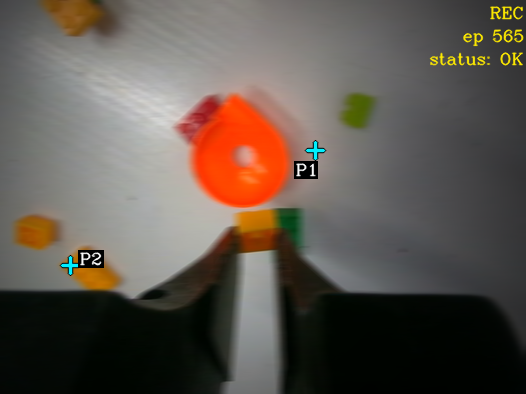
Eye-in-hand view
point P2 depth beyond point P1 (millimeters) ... 27
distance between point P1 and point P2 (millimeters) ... 166
